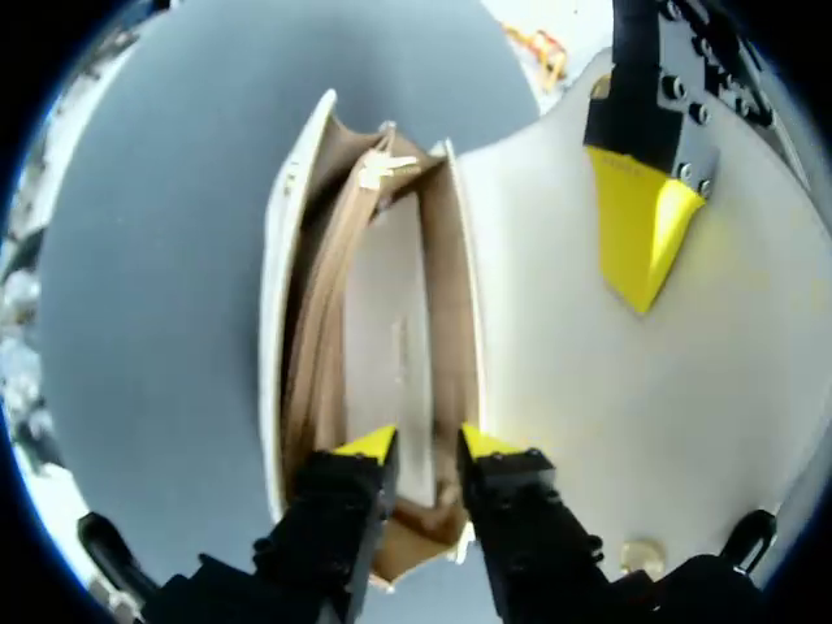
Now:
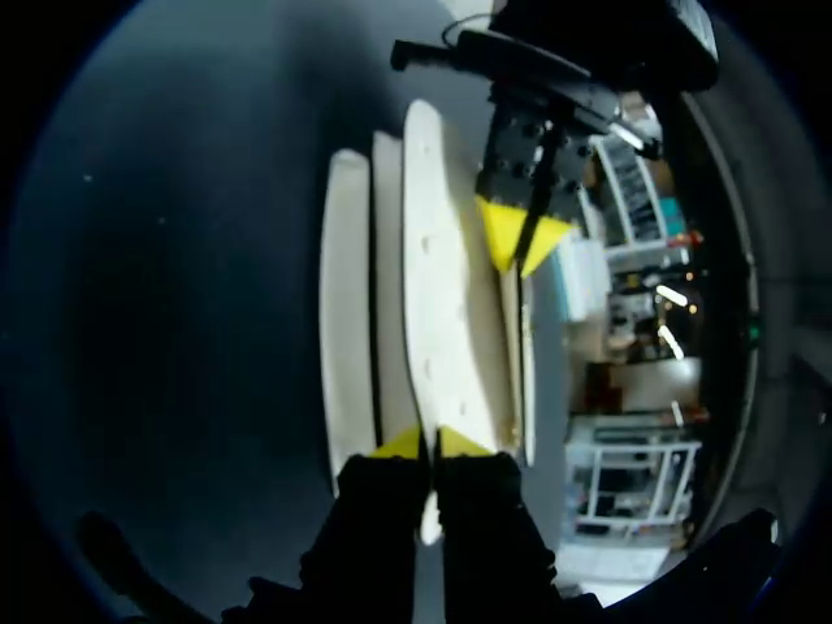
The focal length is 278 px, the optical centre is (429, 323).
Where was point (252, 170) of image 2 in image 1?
[210, 204]
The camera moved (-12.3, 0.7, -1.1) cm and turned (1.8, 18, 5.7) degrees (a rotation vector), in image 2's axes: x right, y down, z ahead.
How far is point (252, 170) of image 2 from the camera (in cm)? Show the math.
Match in image 1: (210, 204)
Lens distortion: too large to triangulate
Estimated depth ≈ 9.9 cm
